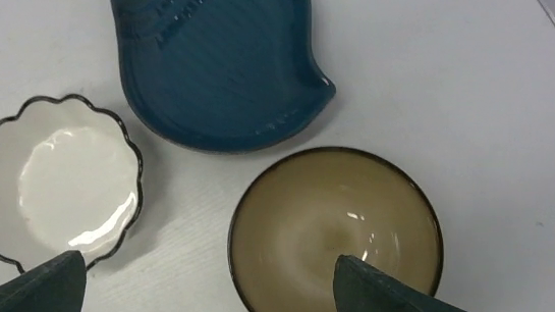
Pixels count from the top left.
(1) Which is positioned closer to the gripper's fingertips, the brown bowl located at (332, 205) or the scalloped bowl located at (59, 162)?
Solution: The brown bowl
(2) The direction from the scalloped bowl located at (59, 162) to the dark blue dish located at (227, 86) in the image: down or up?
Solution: Up
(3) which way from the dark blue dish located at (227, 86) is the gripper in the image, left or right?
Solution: Left
